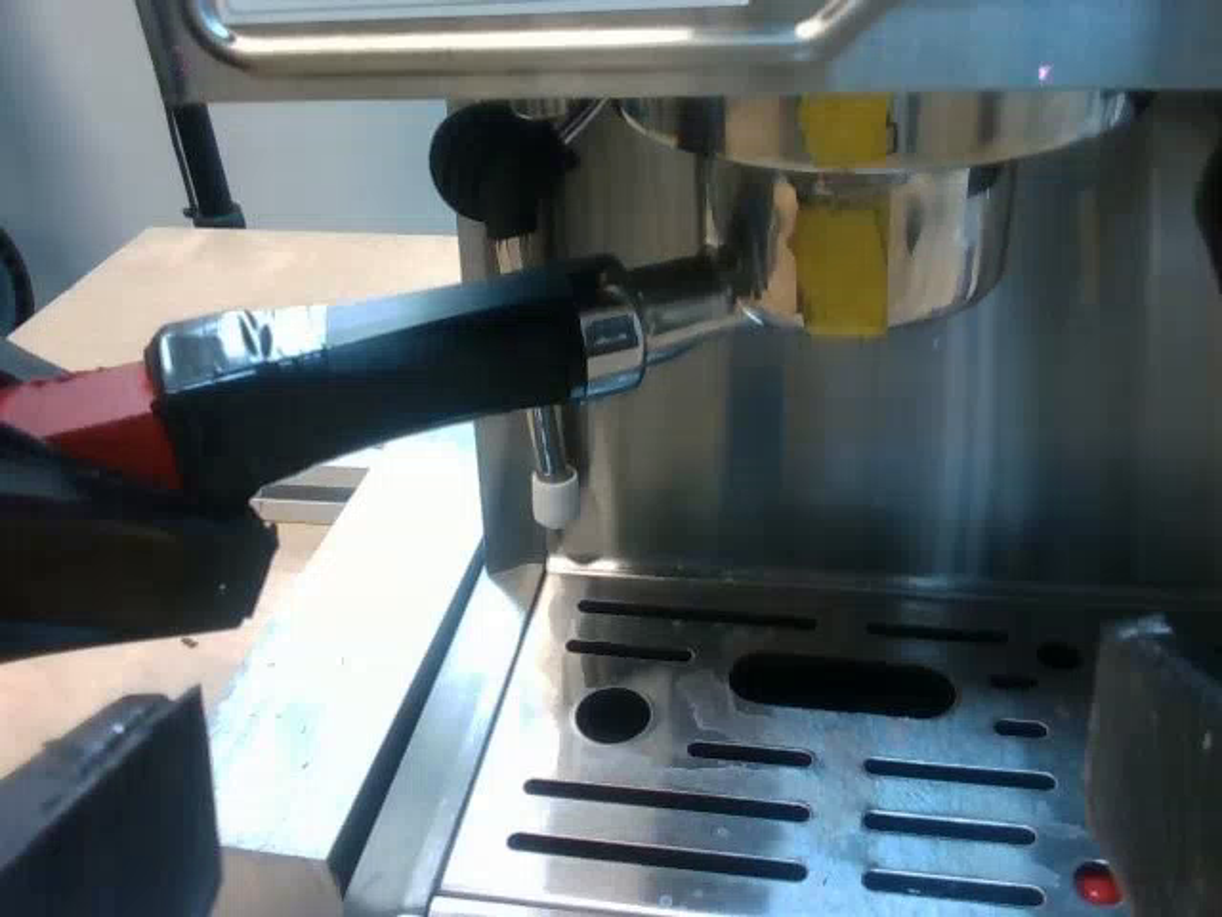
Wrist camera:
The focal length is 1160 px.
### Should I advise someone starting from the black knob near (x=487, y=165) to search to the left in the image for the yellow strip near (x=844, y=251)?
No.

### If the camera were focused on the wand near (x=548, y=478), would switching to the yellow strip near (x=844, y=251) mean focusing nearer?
Yes.

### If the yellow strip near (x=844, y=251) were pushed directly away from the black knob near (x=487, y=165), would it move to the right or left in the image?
Right.

